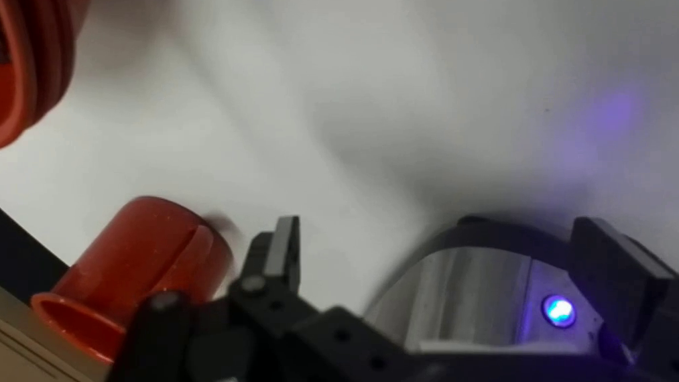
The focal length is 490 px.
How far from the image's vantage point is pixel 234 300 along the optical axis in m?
0.111

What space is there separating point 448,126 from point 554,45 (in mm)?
48

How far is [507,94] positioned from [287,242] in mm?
92

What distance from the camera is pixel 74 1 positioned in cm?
14.9

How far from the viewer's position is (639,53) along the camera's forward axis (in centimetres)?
14.3

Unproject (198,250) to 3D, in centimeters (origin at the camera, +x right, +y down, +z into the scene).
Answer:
(-8.2, 3.5, 28.9)

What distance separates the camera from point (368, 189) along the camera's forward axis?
0.229 m

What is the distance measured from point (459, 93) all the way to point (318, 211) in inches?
4.23

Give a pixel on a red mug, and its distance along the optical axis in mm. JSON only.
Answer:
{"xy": [145, 258], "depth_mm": 276}

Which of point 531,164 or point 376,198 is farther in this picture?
point 376,198

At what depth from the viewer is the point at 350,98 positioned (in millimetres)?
194

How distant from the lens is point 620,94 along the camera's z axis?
15.3 centimetres

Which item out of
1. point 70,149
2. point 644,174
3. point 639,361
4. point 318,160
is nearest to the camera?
point 639,361

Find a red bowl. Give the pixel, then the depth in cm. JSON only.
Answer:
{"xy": [48, 25], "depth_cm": 13.9}

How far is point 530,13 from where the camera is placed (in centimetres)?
14.6

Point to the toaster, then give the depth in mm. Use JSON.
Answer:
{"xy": [459, 299], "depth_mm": 179}

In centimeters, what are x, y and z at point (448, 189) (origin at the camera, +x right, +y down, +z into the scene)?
(4.6, 0.0, 21.0)

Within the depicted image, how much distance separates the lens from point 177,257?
0.925 ft

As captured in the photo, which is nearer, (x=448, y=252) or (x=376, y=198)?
(x=448, y=252)

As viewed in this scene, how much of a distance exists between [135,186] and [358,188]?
0.158 meters
